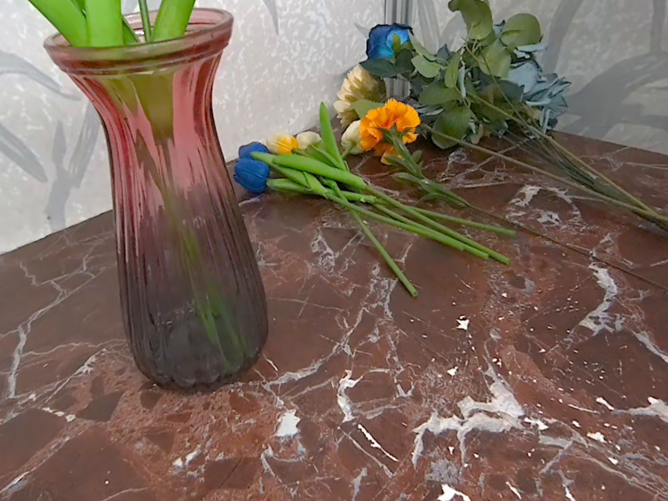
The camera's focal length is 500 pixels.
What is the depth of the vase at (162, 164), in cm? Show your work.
Real size ~ 20.5 cm
Opposite edges: (140, 43), (203, 385)
Apparent size = sqrt((203 - 140)**2 + (385 - 43)**2) = 348 px
Distance from the camera = focal length * real size / apparent size = 500 * 20.5 / 348 = 29.5 cm
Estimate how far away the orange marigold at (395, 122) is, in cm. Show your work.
Real size ~ 7.3 cm
Opposite edges: (360, 140), (416, 112)
Apparent size = sqrt((416 - 360)**2 + (140 - 112)**2) = 63 px
Distance from the camera = focal length * real size / apparent size = 500 * 7.3 / 63 = 57.9 cm
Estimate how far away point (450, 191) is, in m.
0.557
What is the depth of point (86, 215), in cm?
62.2
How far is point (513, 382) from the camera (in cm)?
33.3
